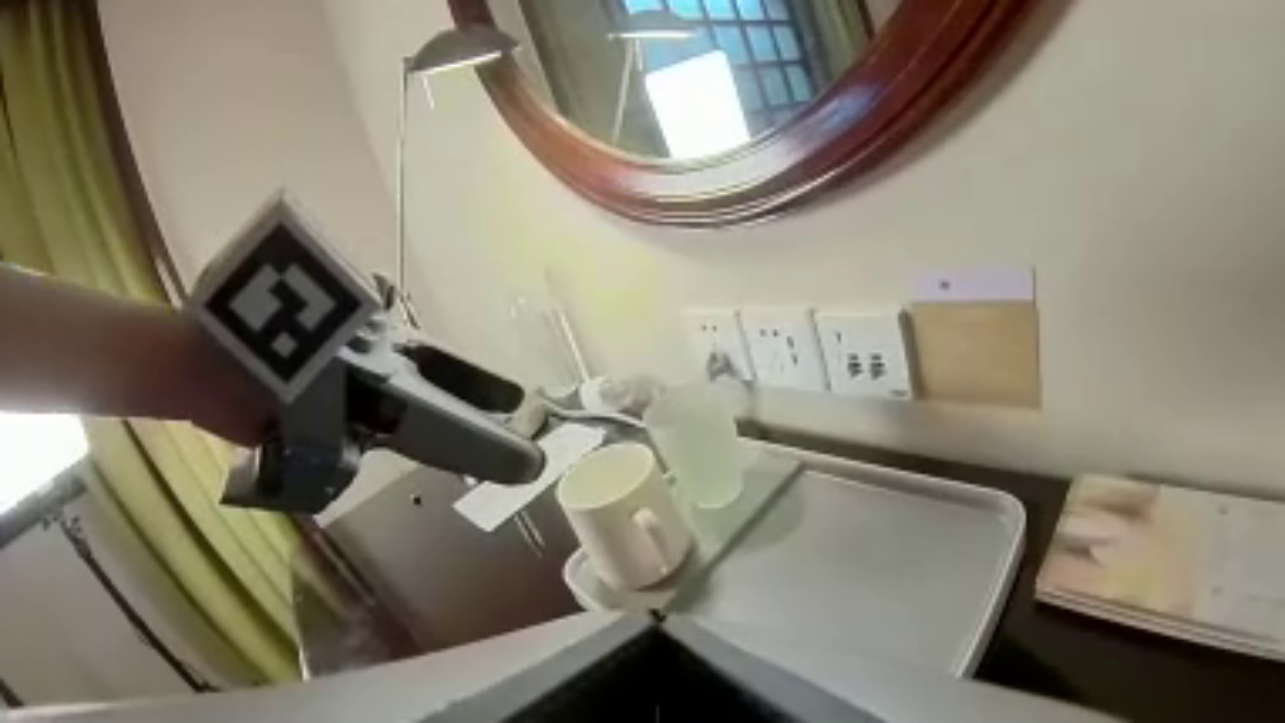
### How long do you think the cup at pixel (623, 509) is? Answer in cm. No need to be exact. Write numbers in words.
Twelve centimetres

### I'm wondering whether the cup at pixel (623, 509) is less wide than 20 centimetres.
Yes

